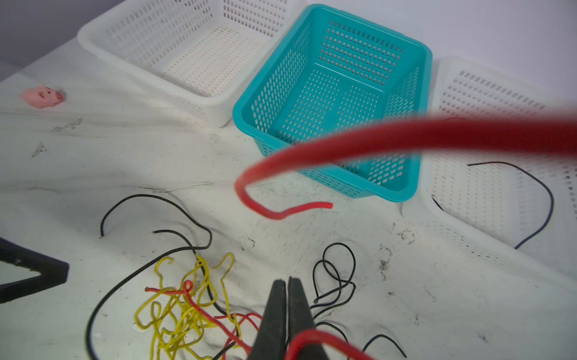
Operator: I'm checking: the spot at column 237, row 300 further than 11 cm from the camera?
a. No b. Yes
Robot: b
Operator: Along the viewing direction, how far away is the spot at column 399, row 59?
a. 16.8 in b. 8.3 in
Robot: a
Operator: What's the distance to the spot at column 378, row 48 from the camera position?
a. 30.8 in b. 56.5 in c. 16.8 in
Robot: c
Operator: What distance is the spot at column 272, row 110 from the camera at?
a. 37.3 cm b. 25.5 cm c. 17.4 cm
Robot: a
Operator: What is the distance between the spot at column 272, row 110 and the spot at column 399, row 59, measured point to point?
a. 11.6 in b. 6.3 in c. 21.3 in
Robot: a
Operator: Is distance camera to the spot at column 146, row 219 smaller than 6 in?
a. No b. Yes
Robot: a
